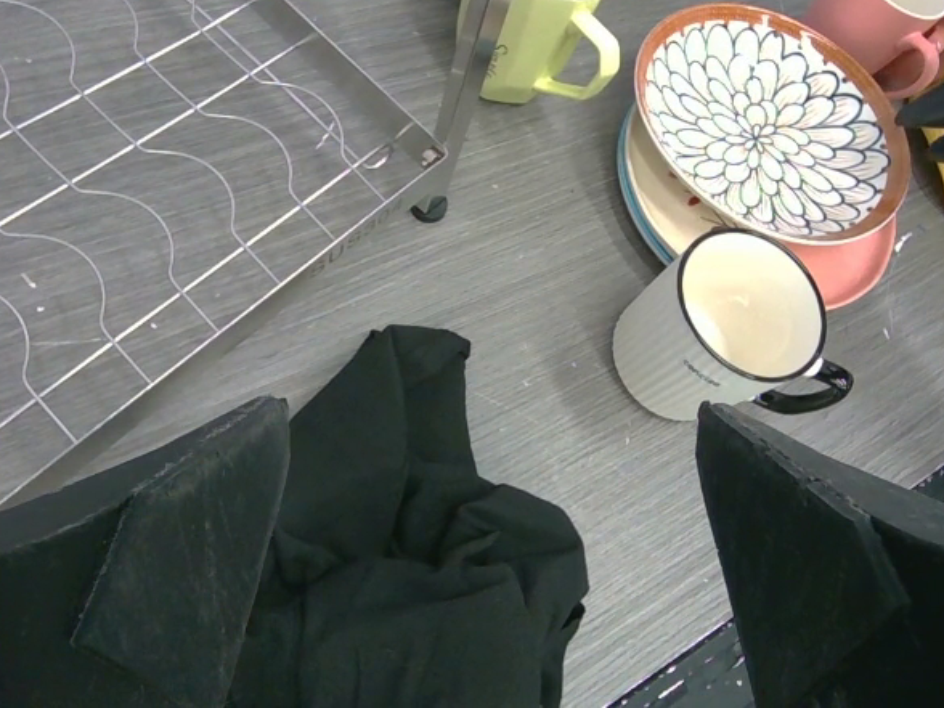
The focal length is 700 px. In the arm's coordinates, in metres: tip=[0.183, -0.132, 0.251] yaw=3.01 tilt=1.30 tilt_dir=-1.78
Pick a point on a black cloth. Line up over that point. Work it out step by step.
Black cloth: at (424, 580)
Going straight down, the gripper lands at: (385, 529)
Error right in the picture ≈ 0.011 m
Error up in the picture ≈ -0.025 m
Picture right, in the arm's axes = (cos(yaw), sin(yaw)) = (cos(3.01), sin(3.01)) = (-0.991, 0.131)
Picture up, in the arm's axes = (-sin(yaw), cos(yaw)) = (-0.131, -0.991)
Move = error right × picture right + error up × picture up = 0.011 × (-0.991, 0.131) + (-0.025) × (-0.131, -0.991) = (-0.008, 0.026) m
New position = tip + move = (0.183, -0.132) + (-0.008, 0.026) = (0.175, -0.106) m
Length of the move = √((-0.008)² + 0.026²) = 0.027 m
Lined up before moving (within 0.02 m)? 0.027 ≥ 0.02, so no
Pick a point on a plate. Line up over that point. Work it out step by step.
Plate: at (764, 109)
Going straight down, the gripper lands at: (385, 529)
Error right in the picture ≈ 0.259 m
Error up in the picture ≈ 0.309 m
Picture right, in the arm's axes = (cos(yaw), sin(yaw)) = (cos(3.01), sin(3.01)) = (-0.991, 0.131)
Picture up, in the arm's axes = (-sin(yaw), cos(yaw)) = (-0.131, -0.991)
Move = error right × picture right + error up × picture up = 0.259 × (-0.991, 0.131) + 0.309 × (-0.131, -0.991) = (-0.297, -0.272) m
New position = tip + move = (0.183, -0.132) + (-0.297, -0.272) = (-0.114, -0.404) m
Length of the move = √((-0.297)² + (-0.272)²) = 0.403 m
Lined up before moving (within 0.02 m)? 0.403 ≥ 0.02, so no
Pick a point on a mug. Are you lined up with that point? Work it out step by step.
Mug: at (755, 350)
Going straight down, the gripper lands at: (385, 529)
Error right in the picture ≈ 0.199 m
Error up in the picture ≈ 0.102 m
Picture right, in the arm's axes = (cos(yaw), sin(yaw)) = (cos(3.01), sin(3.01)) = (-0.991, 0.131)
Picture up, in the arm's axes = (-sin(yaw), cos(yaw)) = (-0.131, -0.991)
Move = error right × picture right + error up × picture up = 0.199 × (-0.991, 0.131) + 0.102 × (-0.131, -0.991) = (-0.211, -0.075) m
New position = tip + move = (0.183, -0.132) + (-0.211, -0.075) = (-0.028, -0.207) m
Length of the move = √((-0.211)² + (-0.075)²) = 0.224 m
Lined up (within 0.02 m)? 0.224 ≥ 0.02, so no
